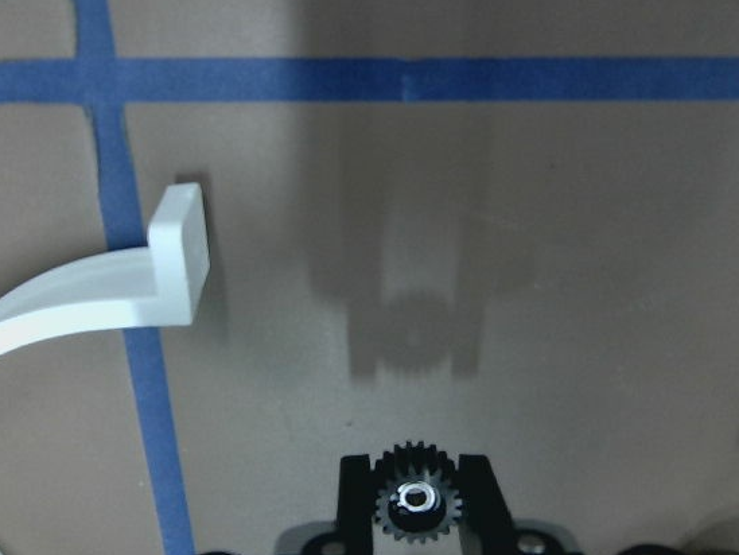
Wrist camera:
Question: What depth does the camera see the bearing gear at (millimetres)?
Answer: 140 millimeters

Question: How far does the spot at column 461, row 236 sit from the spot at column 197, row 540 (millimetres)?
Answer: 133 millimeters

